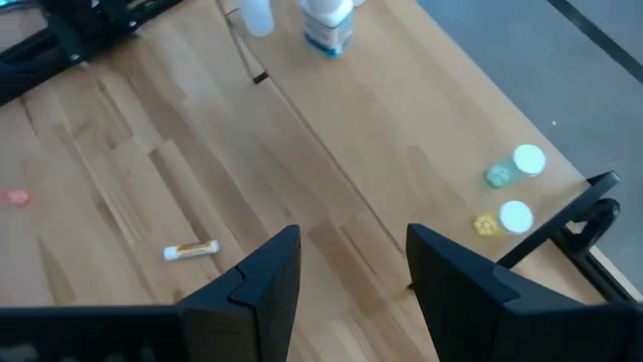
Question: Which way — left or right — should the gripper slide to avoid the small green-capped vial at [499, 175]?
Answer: left

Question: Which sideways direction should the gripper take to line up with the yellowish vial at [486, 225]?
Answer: right

